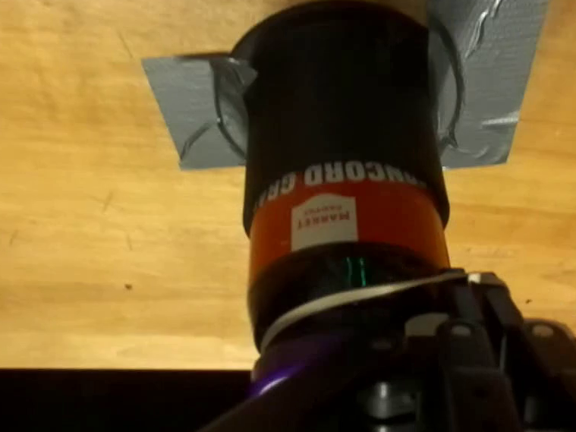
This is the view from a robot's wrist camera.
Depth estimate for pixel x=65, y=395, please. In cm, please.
75.4 centimeters
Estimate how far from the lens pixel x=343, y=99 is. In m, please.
0.198 meters
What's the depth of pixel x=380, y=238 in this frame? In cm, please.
16.8 centimeters
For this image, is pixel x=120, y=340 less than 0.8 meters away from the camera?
Yes
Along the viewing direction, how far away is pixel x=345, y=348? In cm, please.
11.8 centimeters
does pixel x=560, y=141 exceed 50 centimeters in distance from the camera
No
